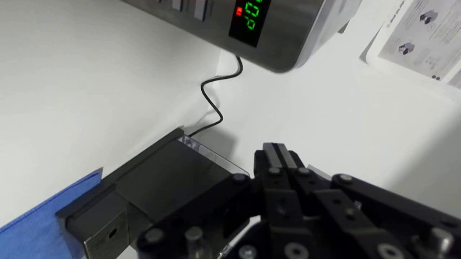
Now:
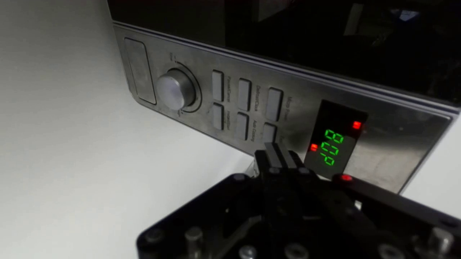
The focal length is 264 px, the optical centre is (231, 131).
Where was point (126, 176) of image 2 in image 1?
[58, 70]
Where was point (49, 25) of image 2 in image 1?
out of view
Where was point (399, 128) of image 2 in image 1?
out of view
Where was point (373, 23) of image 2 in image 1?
out of view
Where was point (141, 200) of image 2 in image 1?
[73, 107]
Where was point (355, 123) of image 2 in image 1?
out of view
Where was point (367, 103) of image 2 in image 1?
out of view
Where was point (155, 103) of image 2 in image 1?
out of view
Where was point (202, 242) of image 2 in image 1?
on the gripper
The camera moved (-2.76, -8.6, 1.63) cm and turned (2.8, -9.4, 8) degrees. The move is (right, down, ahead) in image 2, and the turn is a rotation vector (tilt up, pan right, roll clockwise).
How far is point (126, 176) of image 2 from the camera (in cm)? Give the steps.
Same point in image 1: (58, 70)
Lens distortion: small
With the camera's turn undone = (58, 70) rotated by (-2.8, 9.4, -8) degrees = (110, 108)
Shift in y = 108 - 176 = -68 px
Pixels from centre = 108 - 131 = -23 px
Depth = (focal length · move down - pixels from centre · move ahead) / shift = (264 · (-8.6) - (-23) · 1.63) / (-68) = (-2270.4 - (-37.49)) / (-68) = -2232.91 / (-68) = 32.8 cm
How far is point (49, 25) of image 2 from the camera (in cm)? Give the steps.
Same point in image 1: out of view, so can't triangulate
Estimated depth ≈ 19.5 cm
